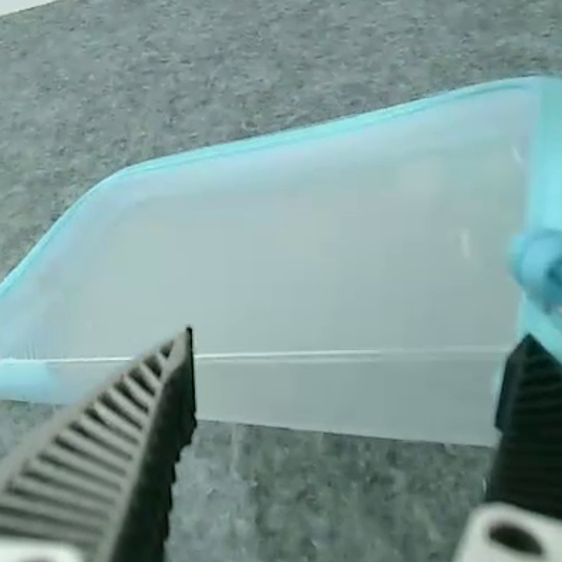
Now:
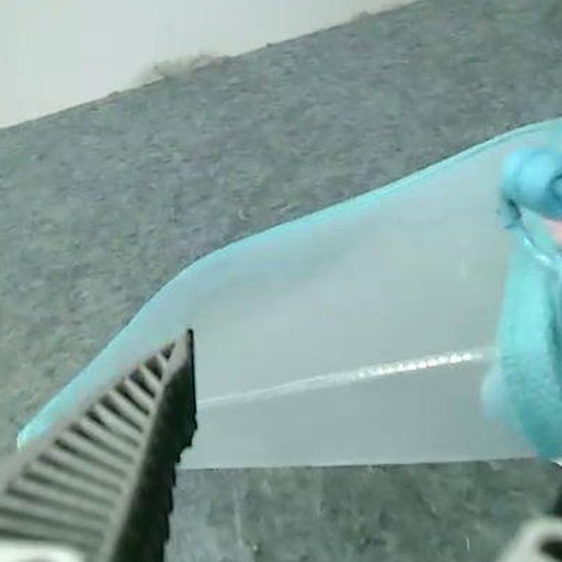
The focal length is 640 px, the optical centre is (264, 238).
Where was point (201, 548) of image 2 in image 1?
[190, 480]
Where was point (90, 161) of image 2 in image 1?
[77, 59]
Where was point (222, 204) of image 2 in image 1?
[223, 110]
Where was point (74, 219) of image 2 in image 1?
[59, 122]
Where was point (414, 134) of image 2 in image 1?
[442, 39]
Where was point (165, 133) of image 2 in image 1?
[162, 30]
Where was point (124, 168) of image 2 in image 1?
[115, 68]
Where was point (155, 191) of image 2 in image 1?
[149, 94]
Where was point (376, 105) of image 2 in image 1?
[400, 6]
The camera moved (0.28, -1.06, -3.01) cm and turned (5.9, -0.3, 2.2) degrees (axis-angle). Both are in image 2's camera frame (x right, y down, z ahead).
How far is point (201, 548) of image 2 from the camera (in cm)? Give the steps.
In image 1: (190, 480)
Lens distortion: small
Without the rotation = (190, 480) rotated by (-5.9, 0.3, -2.2) degrees = (201, 561)
Parallax in y = 561 - 548 = 13 px
Pixels from centre = 561 - 238 = 323 px
Depth = (focal length · move down - pixels from centre · move ahead) / parallax = (640 · (-1.06) - 323 · (-3.01)) / 13 = (-678.4 - (-972.23)) / 13 = 293.83 / 13 = 22.6 cm
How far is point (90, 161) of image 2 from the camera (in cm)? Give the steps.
In image 1: (77, 59)
Lens distortion: small
Without the rotation = (77, 59) rotated by (-5.9, 0.3, -2.2) degrees = (79, 136)
Parallax in y = 136 - 161 = -25 px
Pixels from centre = 136 - 238 = -102 px
Depth = (focal length · move down - pixels from centre · move ahead) / parallax = (640 · (-1.06) - (-102) · (-3.01)) / (-25) = (-678.4 - 307.02) / (-25) = -985.42 / (-25) = 39.4 cm
